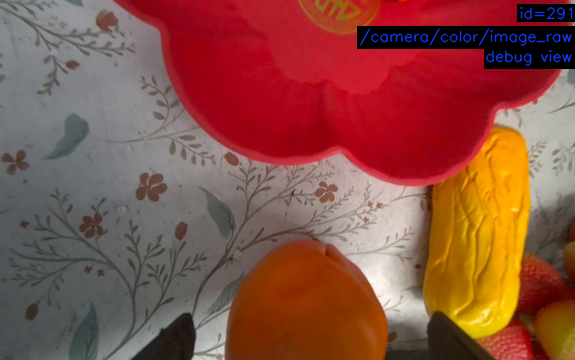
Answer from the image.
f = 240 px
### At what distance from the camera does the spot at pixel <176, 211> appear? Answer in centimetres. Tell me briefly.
I'd say 15.0 centimeters.

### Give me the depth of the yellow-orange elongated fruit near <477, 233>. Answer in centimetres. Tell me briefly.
I'd say 12.4 centimeters.

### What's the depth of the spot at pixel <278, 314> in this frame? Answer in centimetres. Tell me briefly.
Depth: 8.7 centimeters.

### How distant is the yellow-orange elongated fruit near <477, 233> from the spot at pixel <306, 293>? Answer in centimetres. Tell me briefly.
It's about 10.5 centimeters.

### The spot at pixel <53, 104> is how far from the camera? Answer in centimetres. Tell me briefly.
Somewhere near 15.0 centimeters.

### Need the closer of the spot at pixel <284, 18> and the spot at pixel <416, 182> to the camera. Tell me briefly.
The spot at pixel <416, 182> is closer.

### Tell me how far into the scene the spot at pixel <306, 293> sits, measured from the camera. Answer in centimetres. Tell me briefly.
Estimated at 8.9 centimeters.

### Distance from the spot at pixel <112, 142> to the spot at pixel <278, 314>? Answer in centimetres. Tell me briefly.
~13.2 centimeters

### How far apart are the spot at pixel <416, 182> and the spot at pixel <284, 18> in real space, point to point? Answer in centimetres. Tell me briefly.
Roughly 12.6 centimeters in a straight line.

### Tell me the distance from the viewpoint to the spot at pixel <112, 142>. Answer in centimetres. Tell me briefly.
15.1 centimeters or so.

